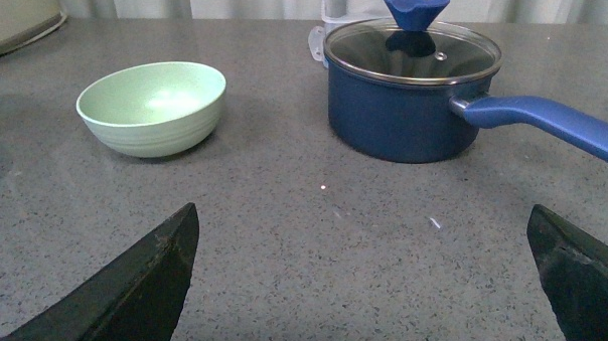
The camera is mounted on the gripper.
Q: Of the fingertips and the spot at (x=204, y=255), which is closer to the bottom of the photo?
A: The spot at (x=204, y=255).
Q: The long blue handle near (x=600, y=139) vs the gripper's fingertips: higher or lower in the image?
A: Higher.
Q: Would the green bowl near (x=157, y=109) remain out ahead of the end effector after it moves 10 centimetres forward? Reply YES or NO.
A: YES.
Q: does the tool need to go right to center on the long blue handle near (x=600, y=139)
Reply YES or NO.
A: YES.
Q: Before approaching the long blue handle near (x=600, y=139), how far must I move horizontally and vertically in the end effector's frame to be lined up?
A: 16.1 centimetres right and 5.9 centimetres down.
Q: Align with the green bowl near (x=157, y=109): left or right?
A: Left.
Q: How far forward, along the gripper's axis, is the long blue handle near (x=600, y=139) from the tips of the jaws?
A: 13.0 centimetres.
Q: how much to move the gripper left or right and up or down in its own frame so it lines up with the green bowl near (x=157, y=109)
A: 19.1 centimetres left and 13.6 centimetres down.
